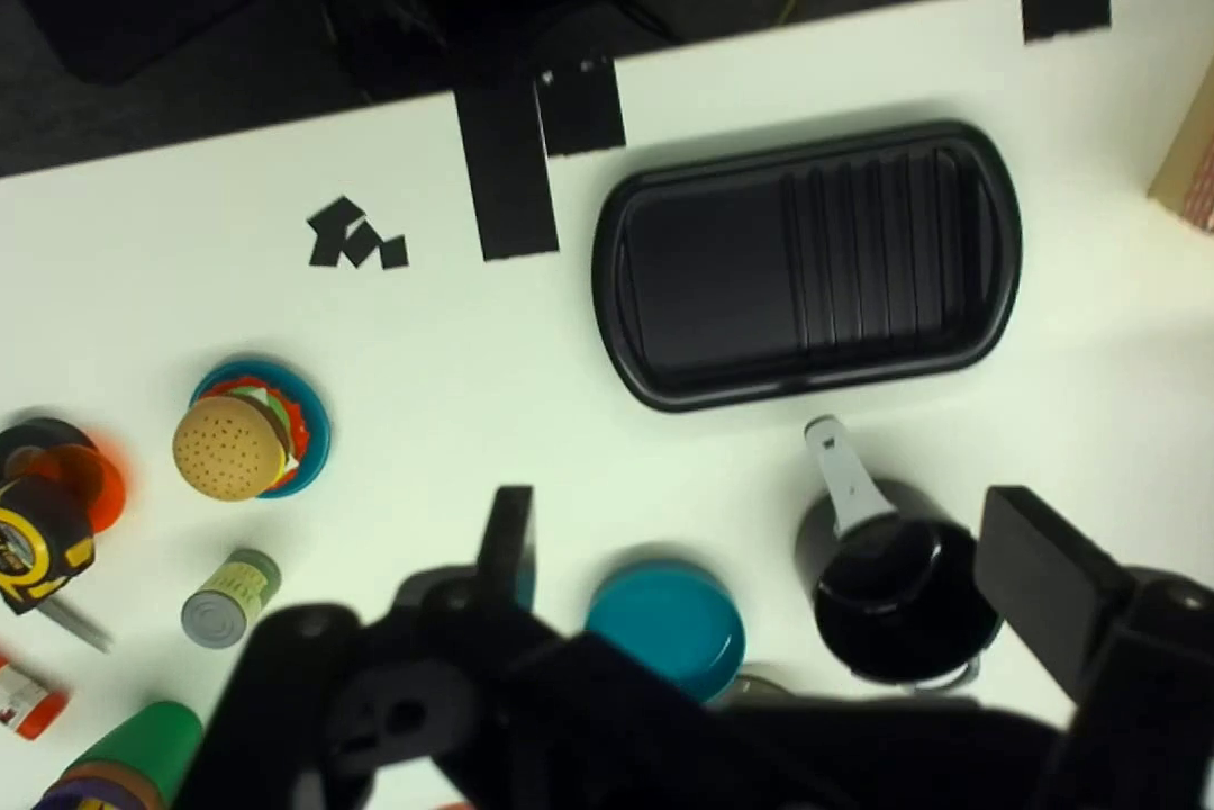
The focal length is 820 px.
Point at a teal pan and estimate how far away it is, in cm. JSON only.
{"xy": [672, 628], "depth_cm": 60.0}
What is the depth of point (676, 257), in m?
0.519
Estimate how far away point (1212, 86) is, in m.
0.484
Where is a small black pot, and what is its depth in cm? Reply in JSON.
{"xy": [905, 602], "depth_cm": 57.6}
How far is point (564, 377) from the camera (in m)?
0.554
